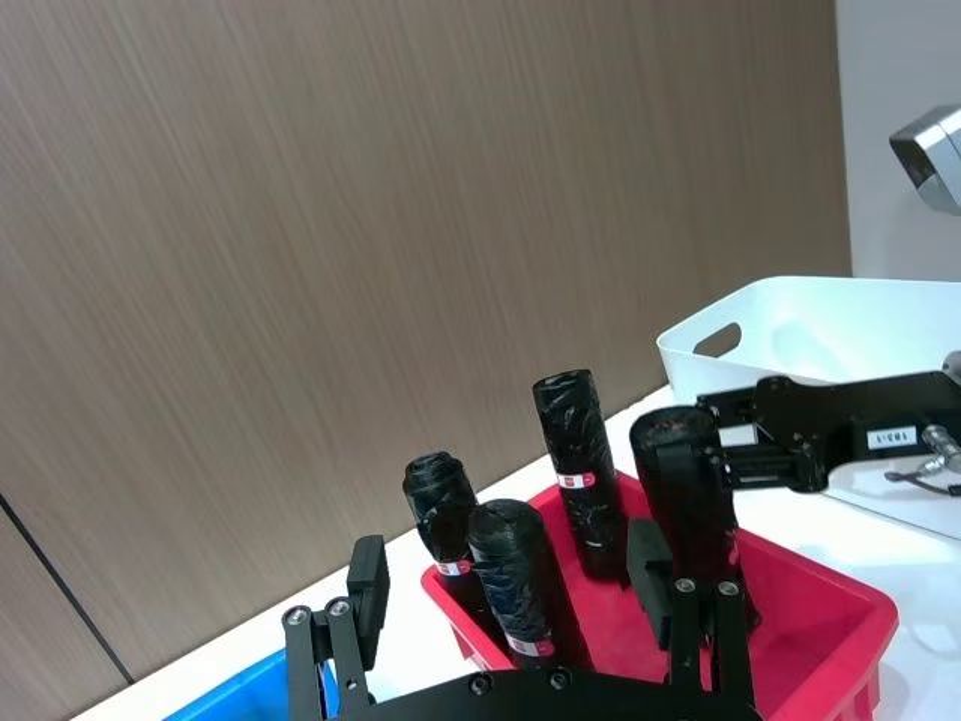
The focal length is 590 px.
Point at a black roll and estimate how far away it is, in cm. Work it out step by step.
Pixel: (565, 397)
Edges: (559, 375), (614, 578)
Apparent size = sqrt((614 - 559)**2 + (578 - 375)**2) = 210 px
Real size ~ 15.8 cm
Depth = focal length * real size / apparent size = 590 * 15.8 / 210 = 44.4 cm
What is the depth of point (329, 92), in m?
0.504
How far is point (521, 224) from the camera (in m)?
0.609
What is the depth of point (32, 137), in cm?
42.1
